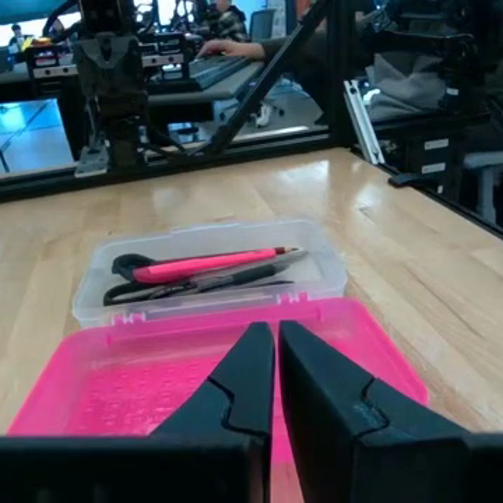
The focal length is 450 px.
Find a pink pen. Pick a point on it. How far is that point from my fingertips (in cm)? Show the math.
Where the fingertips would meet: pixel (270, 335), depth ≈ 11.0 cm
Pink pen: pixel (166, 271), depth ≈ 39.8 cm
Forward = object depth - fingertip depth = 39.8 - 11.0 = 28.8 cm
Right of the fingertips ≈ -6.4 cm
Down from the fingertips ≈ -0.5 cm
Total distance = sqrt(forward^2 + right^2 + down^2) = sqrt(28.8^2 + (-6.4)^2 + (-0.5)^2) = 29.5 cm
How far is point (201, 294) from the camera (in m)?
0.393
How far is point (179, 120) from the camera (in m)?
1.056
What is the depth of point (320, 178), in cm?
66.1
